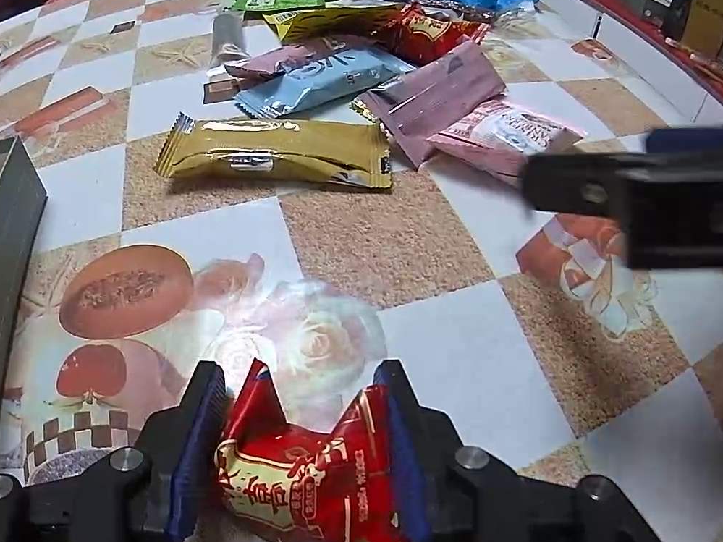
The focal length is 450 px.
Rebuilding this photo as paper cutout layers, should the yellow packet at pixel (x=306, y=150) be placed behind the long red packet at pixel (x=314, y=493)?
yes

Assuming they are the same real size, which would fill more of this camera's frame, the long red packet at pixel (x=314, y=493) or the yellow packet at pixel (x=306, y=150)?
the long red packet

